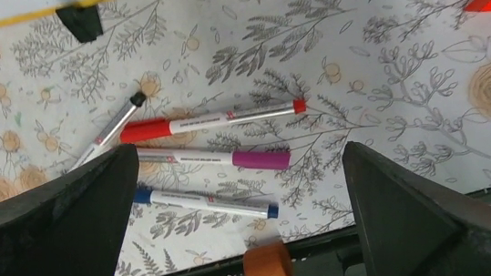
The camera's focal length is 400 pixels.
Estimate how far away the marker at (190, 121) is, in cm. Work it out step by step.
True size ≈ 14.0 cm
Opposite edges: (120, 134), (304, 102)
Apparent size = √((304 − 120)² + (134 − 102)²) = 187 px
Distance from the camera = focal length × true size ÷ apparent size = 400 × 14.0 ÷ 187 = 29.9 cm
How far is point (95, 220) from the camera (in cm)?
10.8
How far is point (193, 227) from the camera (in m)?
0.319
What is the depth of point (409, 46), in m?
0.255
